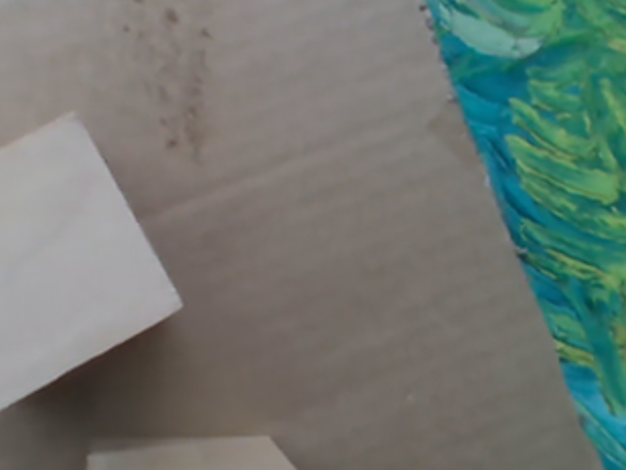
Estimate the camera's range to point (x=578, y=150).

33.7 centimeters

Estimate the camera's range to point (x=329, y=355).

30.7 centimeters

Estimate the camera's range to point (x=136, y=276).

23.2 centimeters

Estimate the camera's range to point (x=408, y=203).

31.6 centimeters

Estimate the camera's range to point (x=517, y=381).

32.4 centimeters

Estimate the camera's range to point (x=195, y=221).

29.7 centimeters

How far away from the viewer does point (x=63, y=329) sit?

22.7 centimeters

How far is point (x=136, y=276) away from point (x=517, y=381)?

15.3 centimeters

